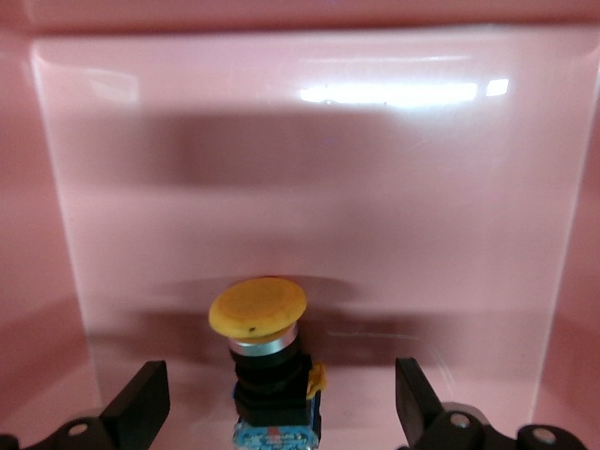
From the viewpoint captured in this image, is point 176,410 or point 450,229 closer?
point 450,229

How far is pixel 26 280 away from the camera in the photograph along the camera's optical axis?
158 millimetres

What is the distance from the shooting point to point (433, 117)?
0.486 ft

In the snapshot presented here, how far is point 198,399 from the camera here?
0.646ft

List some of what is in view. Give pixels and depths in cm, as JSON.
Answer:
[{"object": "bin walls", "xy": [45, 188], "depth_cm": 16.6}, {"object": "button", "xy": [265, 372], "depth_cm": 15.8}]

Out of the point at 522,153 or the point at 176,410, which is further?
the point at 176,410

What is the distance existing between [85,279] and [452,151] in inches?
6.78

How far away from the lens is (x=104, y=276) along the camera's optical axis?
180 mm

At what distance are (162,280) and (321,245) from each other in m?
0.075

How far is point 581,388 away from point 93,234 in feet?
0.699

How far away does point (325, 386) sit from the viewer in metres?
0.171

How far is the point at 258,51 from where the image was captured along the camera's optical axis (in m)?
0.147

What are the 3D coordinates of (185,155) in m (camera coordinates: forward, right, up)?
(0.162, -0.047, 0.029)

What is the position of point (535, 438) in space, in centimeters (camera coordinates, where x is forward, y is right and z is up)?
(9.5, 5.9, -5.4)

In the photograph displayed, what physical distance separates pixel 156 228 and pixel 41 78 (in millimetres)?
74

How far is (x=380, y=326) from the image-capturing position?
0.576ft

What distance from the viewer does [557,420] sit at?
16.1cm
